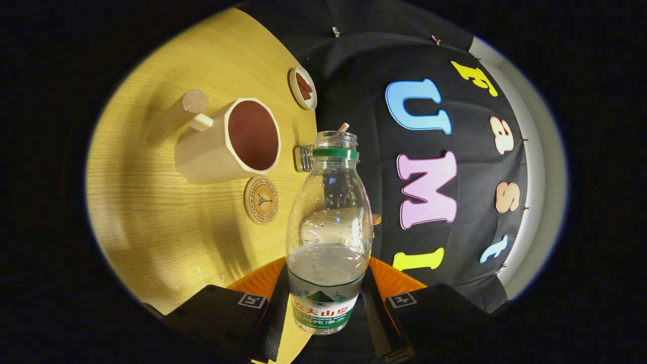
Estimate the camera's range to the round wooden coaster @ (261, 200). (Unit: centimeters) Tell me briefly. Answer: Estimated at 26.8 cm.
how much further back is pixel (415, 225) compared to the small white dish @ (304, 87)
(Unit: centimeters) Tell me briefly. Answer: Approximately 11.6 cm.
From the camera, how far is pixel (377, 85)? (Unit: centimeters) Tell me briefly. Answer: Close to 61.3 cm.
